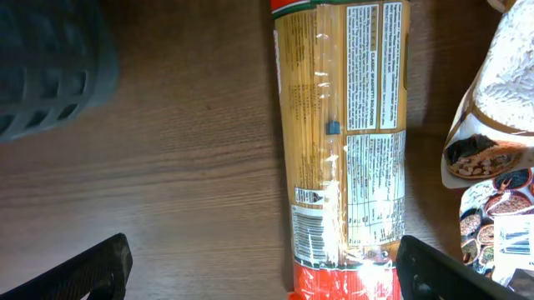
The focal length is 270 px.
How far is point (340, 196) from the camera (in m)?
0.185
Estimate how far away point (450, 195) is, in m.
0.202
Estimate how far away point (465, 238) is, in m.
0.163
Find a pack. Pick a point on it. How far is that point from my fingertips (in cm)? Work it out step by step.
Where the fingertips would meet: at (263, 248), depth ≈ 9.5 cm
Pack: at (345, 142), depth ≈ 17.7 cm
Ahead = object depth - fingertip depth = 17.7 - 9.5 = 8.2 cm
Right of the fingertips ≈ 5.3 cm
Down from the fingertips ≈ -3.9 cm
Distance = sqrt(ahead^2 + right^2 + down^2) = sqrt(8.2^2 + 5.3^2 + (-3.9)^2) = 10.5 cm
